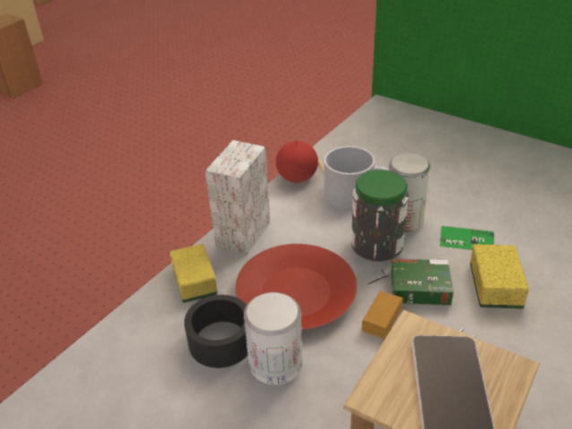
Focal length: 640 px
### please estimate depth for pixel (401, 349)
From the viewpoint of this photo, pixel (401, 349) is 77.8 centimetres away.

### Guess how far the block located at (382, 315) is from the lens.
The block located at (382, 315) sits 93.7 centimetres from the camera.

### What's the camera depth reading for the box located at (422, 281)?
Seen from the camera, the box located at (422, 281) lies at a depth of 98.4 centimetres.

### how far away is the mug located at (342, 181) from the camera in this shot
From where the picture was taken, the mug located at (342, 181) is about 113.8 centimetres away.

